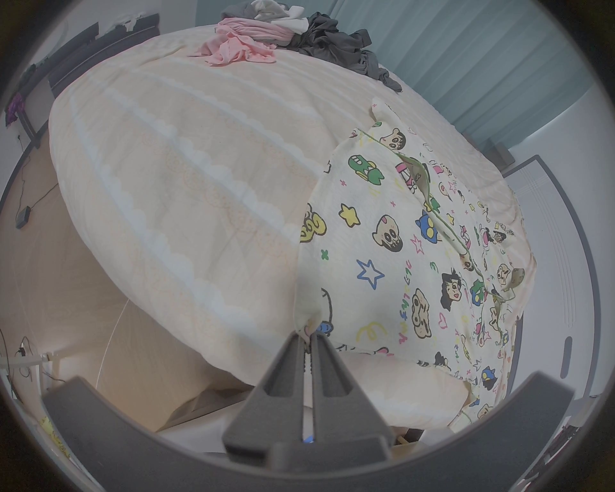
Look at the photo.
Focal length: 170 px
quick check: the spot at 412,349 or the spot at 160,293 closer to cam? the spot at 160,293
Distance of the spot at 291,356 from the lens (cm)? around 6.7 cm
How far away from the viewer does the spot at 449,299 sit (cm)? around 16.0 cm
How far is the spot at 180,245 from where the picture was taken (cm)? around 10.4 cm
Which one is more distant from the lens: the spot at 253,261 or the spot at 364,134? the spot at 364,134
